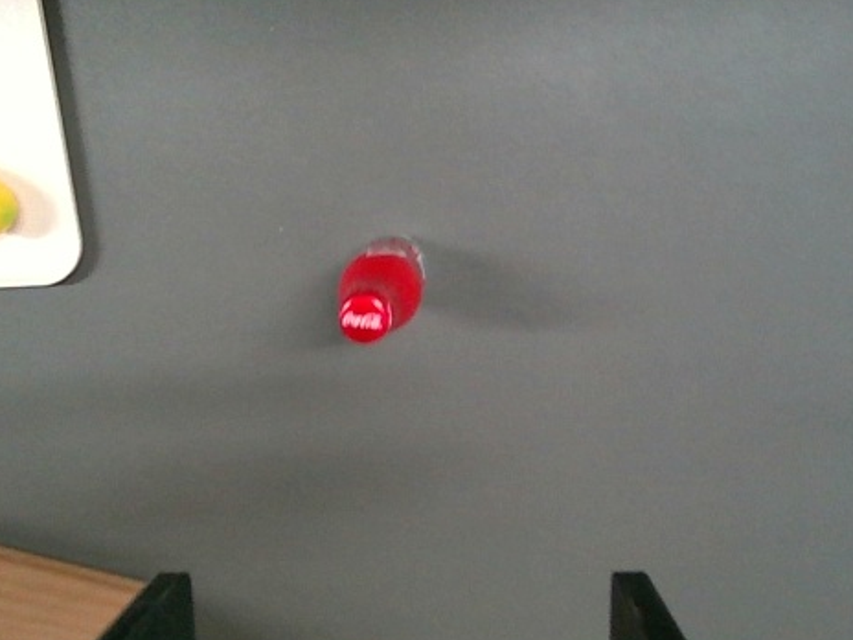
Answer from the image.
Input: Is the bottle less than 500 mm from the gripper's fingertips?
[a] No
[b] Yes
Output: [b]
